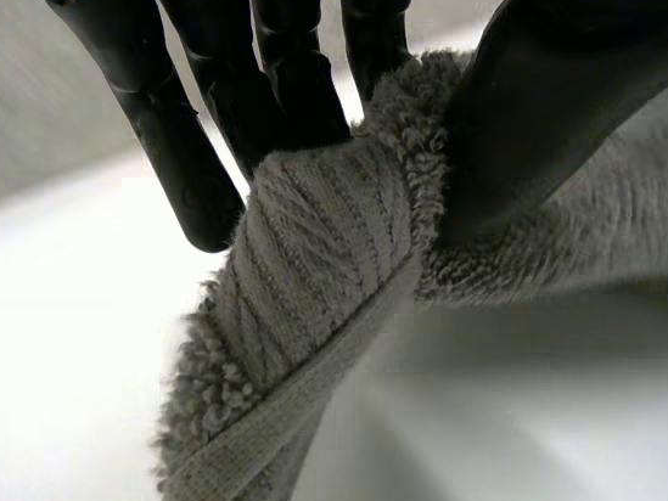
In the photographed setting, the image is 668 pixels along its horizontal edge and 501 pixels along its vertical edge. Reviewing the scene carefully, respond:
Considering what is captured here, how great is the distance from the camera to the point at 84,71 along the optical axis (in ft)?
1.803

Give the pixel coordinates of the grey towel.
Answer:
(320,274)

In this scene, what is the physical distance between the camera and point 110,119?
57.9 centimetres

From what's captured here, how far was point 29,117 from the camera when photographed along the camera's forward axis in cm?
54.4

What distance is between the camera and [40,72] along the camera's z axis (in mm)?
534

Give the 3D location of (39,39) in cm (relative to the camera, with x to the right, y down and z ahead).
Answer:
(-31.8, -22.9, 52.2)

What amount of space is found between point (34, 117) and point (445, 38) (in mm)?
573

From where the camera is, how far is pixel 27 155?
1.825 feet

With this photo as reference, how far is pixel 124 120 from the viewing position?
0.586 m

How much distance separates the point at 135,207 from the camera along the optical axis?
440mm

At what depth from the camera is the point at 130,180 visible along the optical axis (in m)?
0.525

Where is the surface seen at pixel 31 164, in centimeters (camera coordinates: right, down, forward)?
(-34.9, -9.9, 56.1)
